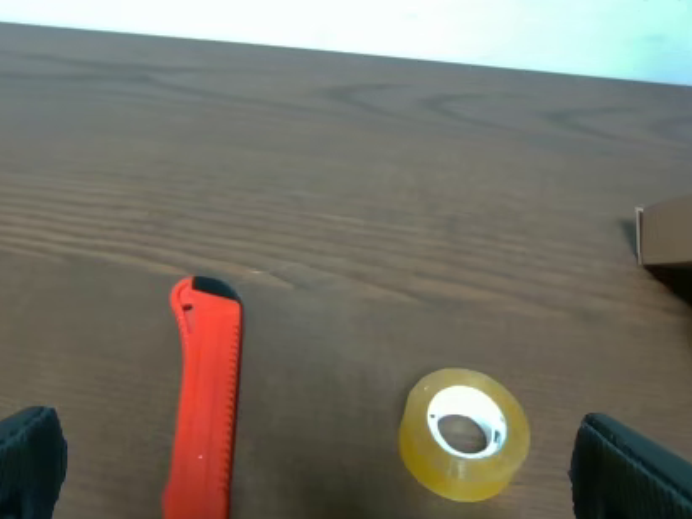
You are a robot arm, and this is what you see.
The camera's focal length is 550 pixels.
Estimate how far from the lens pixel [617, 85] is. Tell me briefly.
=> In camera coordinates, pixel [617, 85] has a depth of 55.9 centimetres.
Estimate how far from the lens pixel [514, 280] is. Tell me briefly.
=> In camera coordinates, pixel [514, 280] has a depth of 33.8 centimetres.
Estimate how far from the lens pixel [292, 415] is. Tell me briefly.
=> In camera coordinates, pixel [292, 415] has a depth of 25.7 centimetres.
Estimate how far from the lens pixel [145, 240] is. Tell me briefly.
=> In camera coordinates, pixel [145, 240] has a depth of 33.4 centimetres.
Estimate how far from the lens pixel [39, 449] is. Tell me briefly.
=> In camera coordinates, pixel [39, 449] has a depth of 8.9 centimetres.
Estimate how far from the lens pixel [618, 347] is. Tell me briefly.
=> In camera coordinates, pixel [618, 347] has a depth of 30.6 centimetres.
